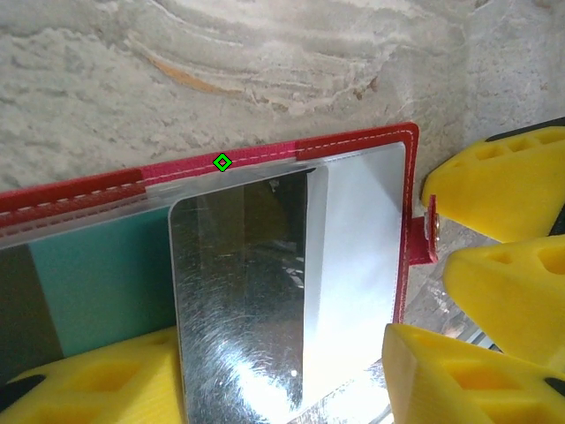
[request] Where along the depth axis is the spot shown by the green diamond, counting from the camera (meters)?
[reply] 0.089
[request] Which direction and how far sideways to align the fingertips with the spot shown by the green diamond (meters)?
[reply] 0.018 to the left
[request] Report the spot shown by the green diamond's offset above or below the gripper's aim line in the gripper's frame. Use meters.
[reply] 0.045 up
